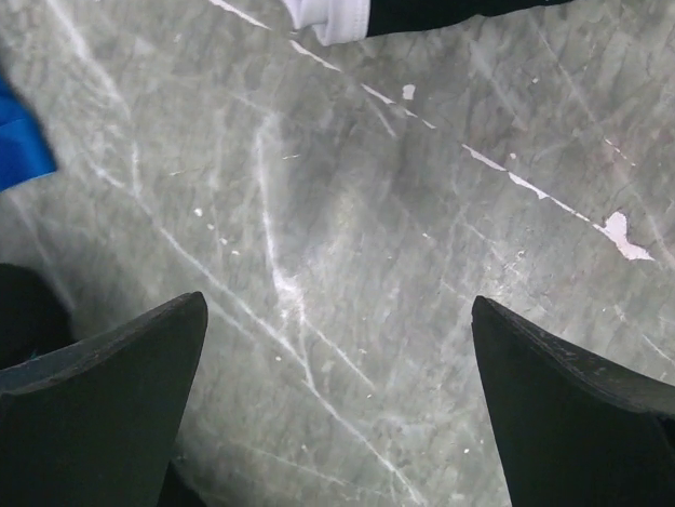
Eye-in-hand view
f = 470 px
With the gripper as reference, the black fabric seen at (x=406, y=9) sits to the right.
The black fabric seen at (x=406, y=9) sits 20.9 cm from the camera.
